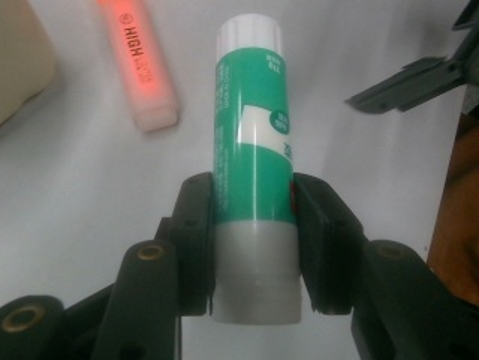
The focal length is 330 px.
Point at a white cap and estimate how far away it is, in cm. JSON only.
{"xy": [250, 30], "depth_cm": 9.0}
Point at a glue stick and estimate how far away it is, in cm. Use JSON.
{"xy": [258, 287], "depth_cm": 7.2}
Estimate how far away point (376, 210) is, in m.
0.186
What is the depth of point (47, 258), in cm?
15.6
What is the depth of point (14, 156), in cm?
16.6
